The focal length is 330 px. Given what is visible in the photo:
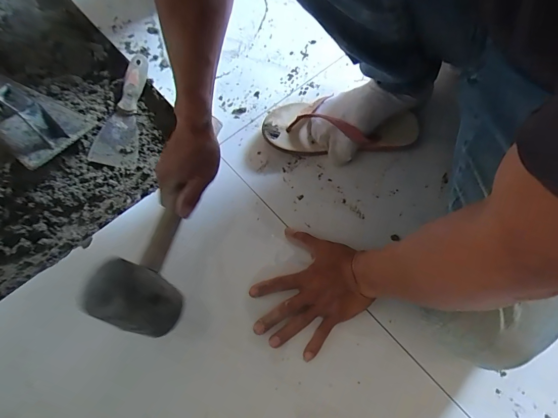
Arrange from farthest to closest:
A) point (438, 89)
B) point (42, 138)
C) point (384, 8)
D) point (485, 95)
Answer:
1. point (438, 89)
2. point (42, 138)
3. point (485, 95)
4. point (384, 8)

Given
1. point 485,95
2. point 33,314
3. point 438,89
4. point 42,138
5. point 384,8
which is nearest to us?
point 384,8

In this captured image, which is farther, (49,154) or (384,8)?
(49,154)

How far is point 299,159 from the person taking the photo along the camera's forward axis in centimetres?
52.2

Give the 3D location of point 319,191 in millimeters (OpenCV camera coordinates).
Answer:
(61, -27, 500)

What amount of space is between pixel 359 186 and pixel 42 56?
2.143 ft

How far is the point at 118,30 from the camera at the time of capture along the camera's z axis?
2.130 feet

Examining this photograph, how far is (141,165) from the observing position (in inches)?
21.81

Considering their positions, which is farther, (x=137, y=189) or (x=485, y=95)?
(x=137, y=189)

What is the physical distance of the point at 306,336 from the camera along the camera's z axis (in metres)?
0.419

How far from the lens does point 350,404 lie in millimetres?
397

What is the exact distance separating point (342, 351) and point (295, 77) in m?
0.449

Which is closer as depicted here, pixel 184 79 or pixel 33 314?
pixel 184 79

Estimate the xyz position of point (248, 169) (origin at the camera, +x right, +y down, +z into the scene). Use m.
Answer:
(-0.047, -0.061, 0.514)

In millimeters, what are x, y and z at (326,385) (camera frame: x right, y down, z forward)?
(57, 214, 400)

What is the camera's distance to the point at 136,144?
1.832 ft

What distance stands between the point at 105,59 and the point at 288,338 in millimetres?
608

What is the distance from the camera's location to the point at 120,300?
0.299 metres

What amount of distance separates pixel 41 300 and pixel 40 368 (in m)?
0.097

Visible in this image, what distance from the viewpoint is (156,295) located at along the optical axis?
1.063 ft

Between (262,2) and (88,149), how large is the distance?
44.3cm

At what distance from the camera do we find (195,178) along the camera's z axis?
15.50 inches

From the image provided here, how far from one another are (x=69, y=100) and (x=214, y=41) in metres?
0.373
